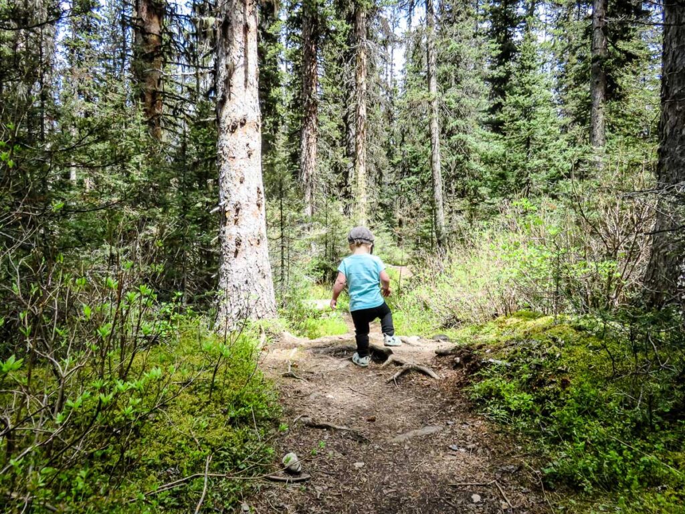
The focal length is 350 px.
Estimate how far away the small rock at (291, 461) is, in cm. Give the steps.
Edge pixels: (291, 452), (291, 473)
Real span ≈ 16.3 cm
Span in pixels = 473 − 452 = 21 px
Depth = focal length × real span / span in pixels = 350 × 16.3 / 21 = 271.7 cm
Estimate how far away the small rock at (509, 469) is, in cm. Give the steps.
Edge pixels: (499, 469), (519, 468)
Real span ≈ 15.1 cm
Span in pixels = √((519 − 499)² + (469 − 468)²) = 20 px
Depth = focal length × real span / span in pixels = 350 × 15.1 / 20 = 264.2 cm
